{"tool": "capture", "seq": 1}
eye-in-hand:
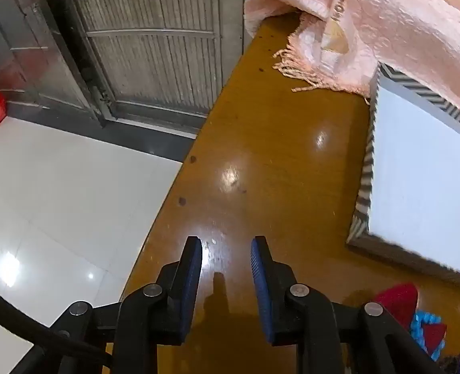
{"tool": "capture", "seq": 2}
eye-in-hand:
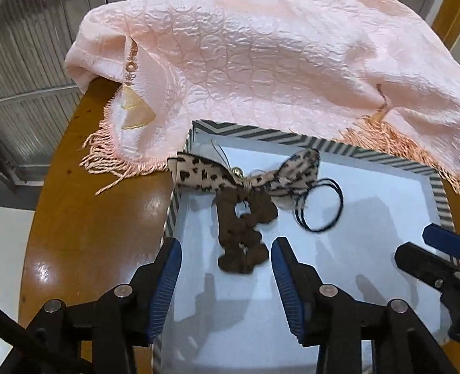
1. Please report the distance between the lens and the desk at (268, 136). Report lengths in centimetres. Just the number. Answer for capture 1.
23.3
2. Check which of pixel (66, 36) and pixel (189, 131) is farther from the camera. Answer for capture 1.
pixel (189, 131)
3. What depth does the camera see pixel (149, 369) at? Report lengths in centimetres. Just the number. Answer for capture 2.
15.6
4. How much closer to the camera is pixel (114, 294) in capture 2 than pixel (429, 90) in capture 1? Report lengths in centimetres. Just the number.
14.9
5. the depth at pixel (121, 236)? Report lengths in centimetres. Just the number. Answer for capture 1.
97.5
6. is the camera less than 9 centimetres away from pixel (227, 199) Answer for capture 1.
no
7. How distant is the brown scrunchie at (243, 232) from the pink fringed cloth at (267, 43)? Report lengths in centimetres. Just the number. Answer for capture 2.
19.1
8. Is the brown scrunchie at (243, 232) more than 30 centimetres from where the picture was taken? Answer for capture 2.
no
